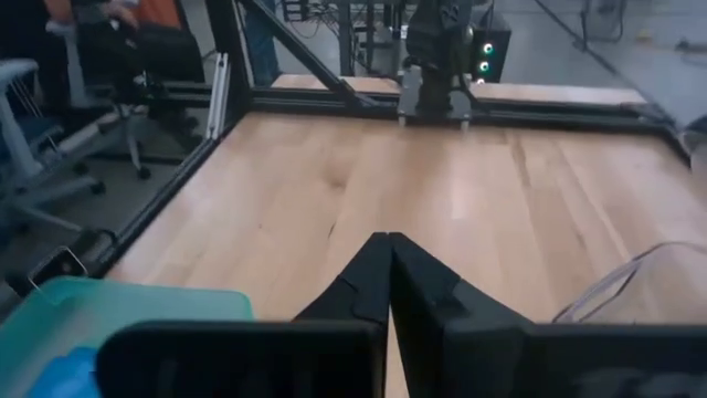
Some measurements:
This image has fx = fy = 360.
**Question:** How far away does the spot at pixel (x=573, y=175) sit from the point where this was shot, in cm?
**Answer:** 49.9 cm

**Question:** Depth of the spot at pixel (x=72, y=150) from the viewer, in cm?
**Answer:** 203.7 cm

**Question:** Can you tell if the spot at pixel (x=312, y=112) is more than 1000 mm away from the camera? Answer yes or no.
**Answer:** no

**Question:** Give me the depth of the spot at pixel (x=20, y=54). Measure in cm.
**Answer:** 151.8 cm

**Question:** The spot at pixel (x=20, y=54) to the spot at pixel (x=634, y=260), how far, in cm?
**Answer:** 217.5 cm

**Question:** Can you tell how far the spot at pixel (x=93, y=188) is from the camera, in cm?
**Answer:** 176.3 cm

